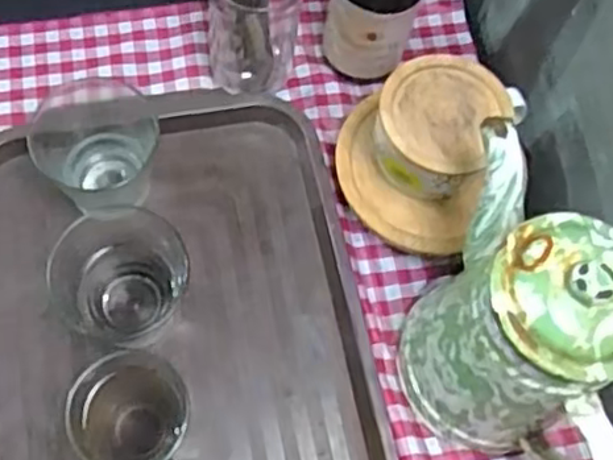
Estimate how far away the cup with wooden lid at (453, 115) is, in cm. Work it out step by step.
Edge pixels: (481, 64), (390, 180)
Physical span ≈ 11.8 cm
Span in the image = √((481 - 390)² + (180 - 64)²) = 147 px
Focal length ≈ 770 px
Depth = focal length × physical span / span in the image = 770 × 11.8 / 147 = 61.8 cm
